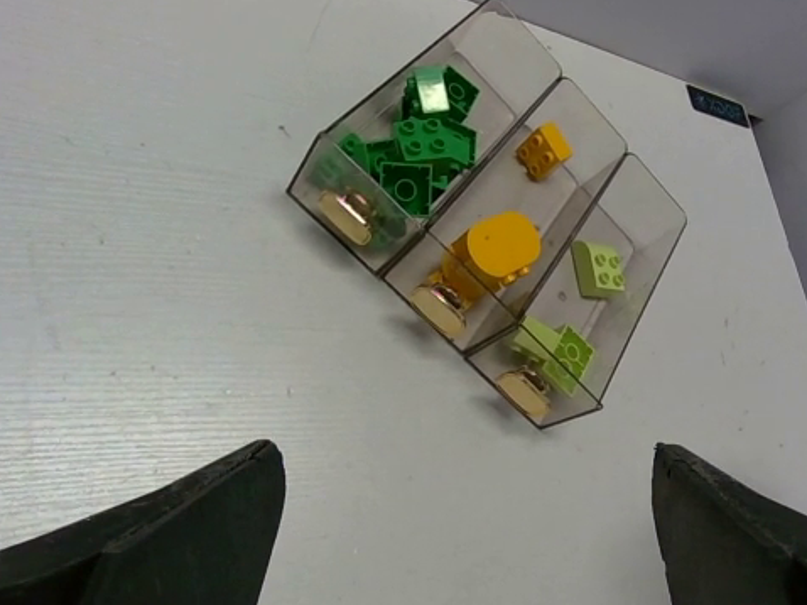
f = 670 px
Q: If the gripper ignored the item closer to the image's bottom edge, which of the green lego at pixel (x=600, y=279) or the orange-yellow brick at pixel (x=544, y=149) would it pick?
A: The orange-yellow brick.
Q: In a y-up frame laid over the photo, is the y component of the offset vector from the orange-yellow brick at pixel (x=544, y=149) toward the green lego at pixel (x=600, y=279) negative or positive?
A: Negative.
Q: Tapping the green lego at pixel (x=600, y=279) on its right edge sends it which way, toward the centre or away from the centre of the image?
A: Toward the centre.
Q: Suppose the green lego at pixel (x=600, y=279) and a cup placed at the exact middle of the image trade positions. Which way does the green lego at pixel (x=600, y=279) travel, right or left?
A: Left.
